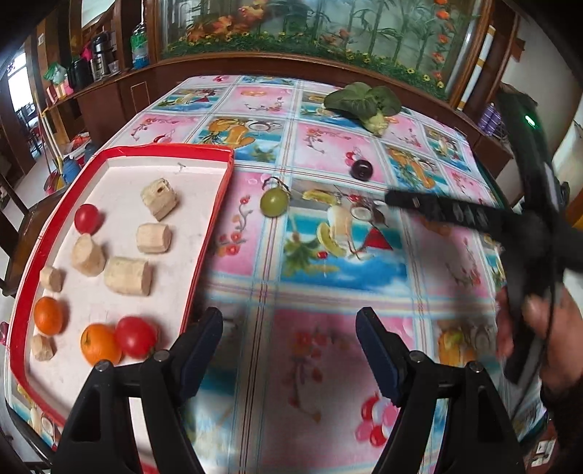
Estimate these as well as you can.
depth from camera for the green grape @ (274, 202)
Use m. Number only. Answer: 0.194
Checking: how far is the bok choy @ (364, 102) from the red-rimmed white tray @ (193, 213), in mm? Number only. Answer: 328
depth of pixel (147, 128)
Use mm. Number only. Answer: 273
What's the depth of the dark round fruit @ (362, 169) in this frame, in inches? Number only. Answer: 9.5
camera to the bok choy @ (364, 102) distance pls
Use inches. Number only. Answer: 12.0
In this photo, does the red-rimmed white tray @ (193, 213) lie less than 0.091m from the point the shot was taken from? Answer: no
